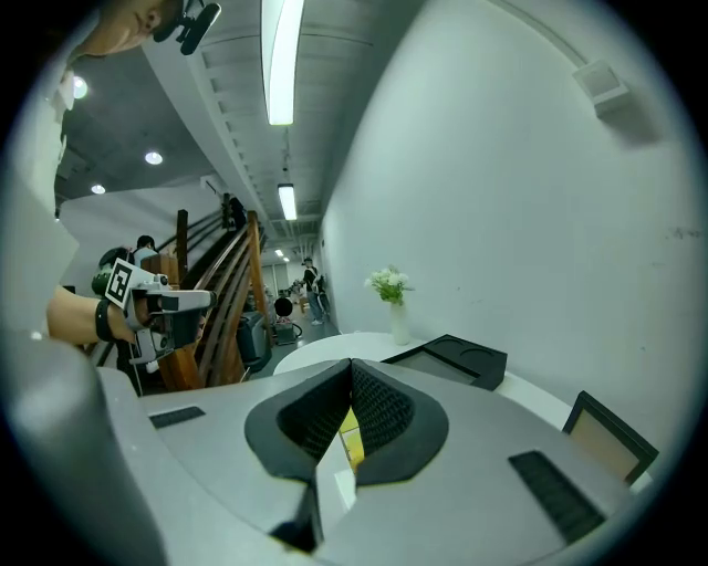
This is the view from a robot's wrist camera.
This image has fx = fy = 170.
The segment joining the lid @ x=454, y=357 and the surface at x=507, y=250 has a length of 299 mm.
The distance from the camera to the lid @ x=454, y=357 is 351 mm.
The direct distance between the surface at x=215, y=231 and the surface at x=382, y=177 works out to 4239 mm.
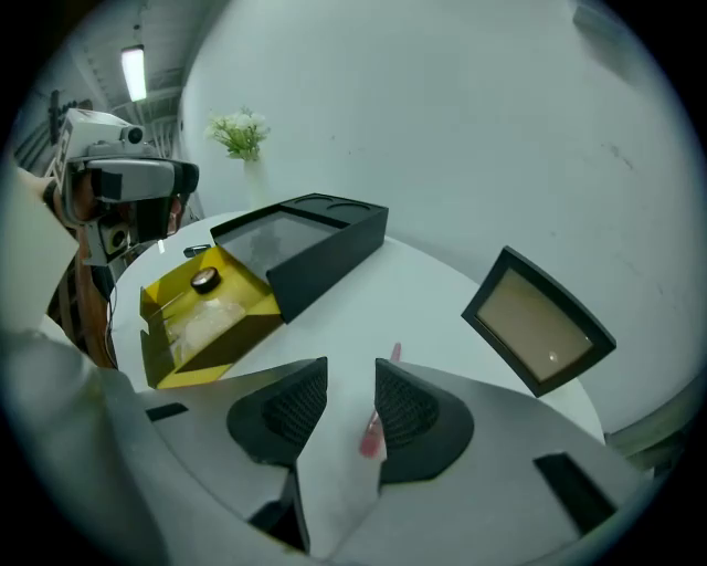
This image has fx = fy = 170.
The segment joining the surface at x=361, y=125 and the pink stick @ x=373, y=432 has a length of 498 mm.
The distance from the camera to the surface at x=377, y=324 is 198 mm.
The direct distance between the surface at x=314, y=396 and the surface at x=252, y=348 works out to 108 mm.
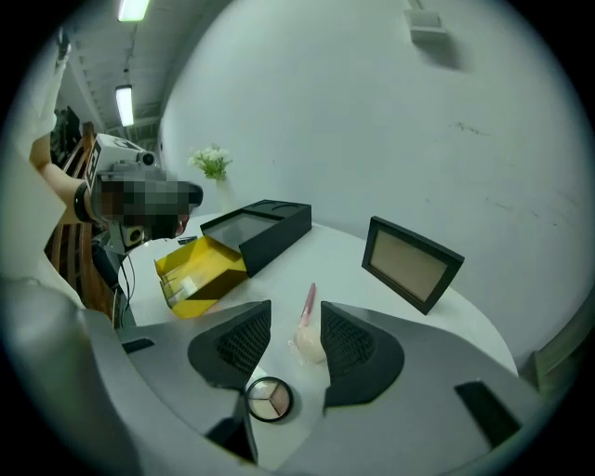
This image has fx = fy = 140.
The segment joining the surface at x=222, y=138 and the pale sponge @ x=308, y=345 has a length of 922 mm.
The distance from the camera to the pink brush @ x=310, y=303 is 210 mm.
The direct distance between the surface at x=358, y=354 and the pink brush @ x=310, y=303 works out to 157 mm.
